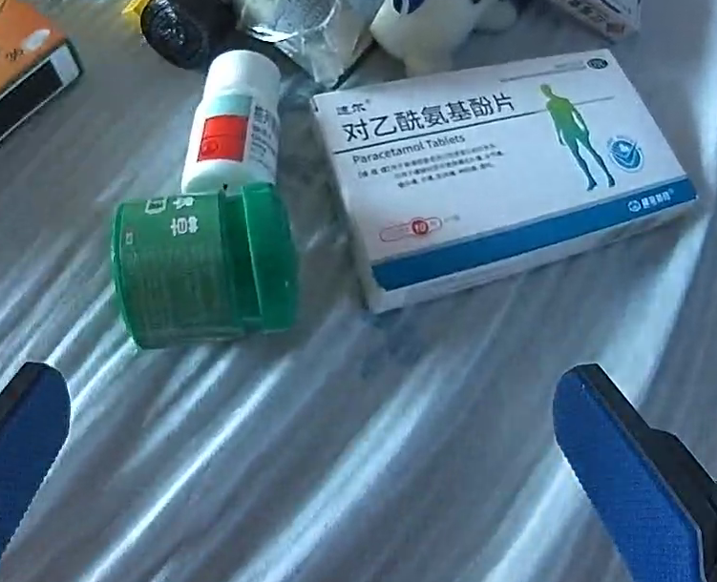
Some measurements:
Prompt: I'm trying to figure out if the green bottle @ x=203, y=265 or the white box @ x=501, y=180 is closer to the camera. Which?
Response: The green bottle.

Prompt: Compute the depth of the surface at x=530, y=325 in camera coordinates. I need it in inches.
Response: Roughly 6.7 inches.

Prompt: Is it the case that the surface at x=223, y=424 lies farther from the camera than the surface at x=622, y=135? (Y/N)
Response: N.

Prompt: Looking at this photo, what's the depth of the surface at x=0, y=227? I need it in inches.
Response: Roughly 6.6 inches.

